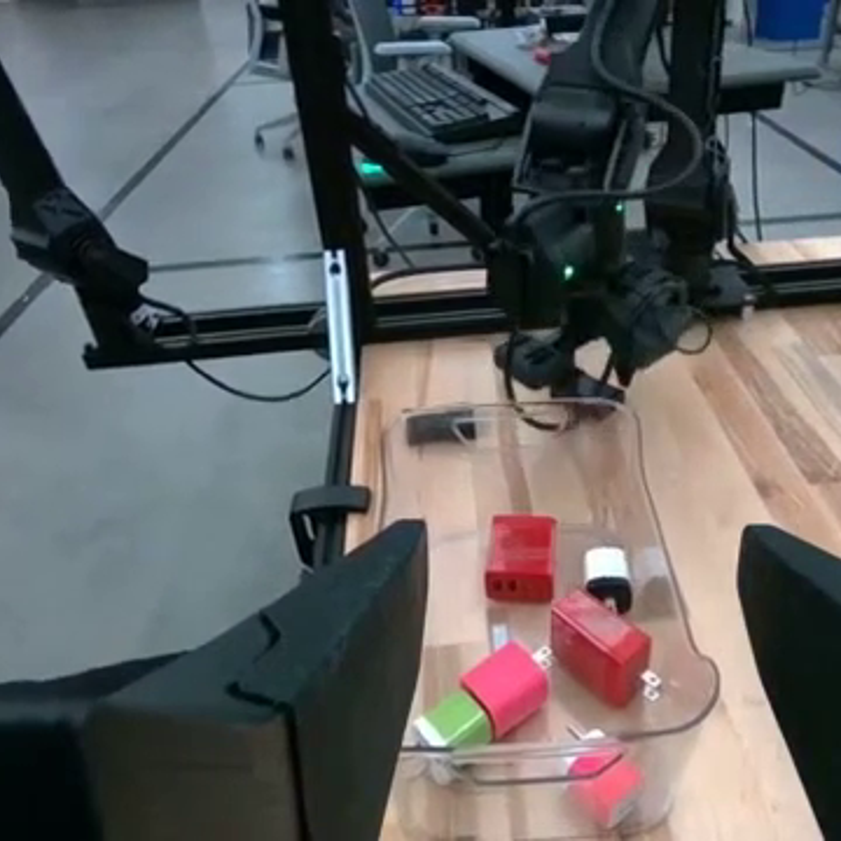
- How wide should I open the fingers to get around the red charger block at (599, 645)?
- 6.2 centimetres, roughly.
